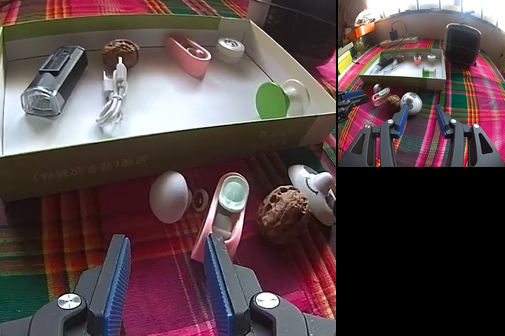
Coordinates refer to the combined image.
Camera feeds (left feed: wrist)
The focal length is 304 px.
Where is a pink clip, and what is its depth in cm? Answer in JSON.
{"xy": [223, 212], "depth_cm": 14.4}
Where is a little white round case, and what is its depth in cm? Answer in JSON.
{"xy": [230, 49], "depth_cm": 25.9}
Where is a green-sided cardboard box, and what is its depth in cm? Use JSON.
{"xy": [146, 161], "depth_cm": 16.1}
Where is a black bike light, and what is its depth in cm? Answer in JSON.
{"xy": [56, 80], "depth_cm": 18.4}
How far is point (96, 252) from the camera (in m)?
0.14
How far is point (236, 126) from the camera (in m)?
0.17
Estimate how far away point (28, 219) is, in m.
0.14
